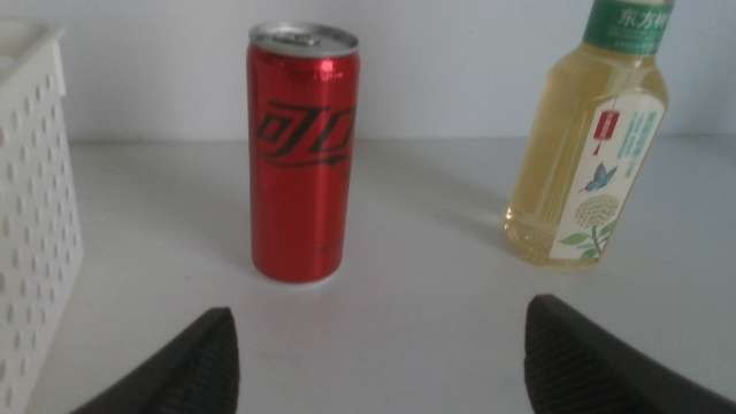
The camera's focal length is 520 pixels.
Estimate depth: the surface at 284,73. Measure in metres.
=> 0.248
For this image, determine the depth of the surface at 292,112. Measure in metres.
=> 0.259
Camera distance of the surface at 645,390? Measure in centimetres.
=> 7.7
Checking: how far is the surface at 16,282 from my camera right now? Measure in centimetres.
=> 21.5
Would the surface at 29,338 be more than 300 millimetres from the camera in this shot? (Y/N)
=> N
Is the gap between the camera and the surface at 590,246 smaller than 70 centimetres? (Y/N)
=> Y
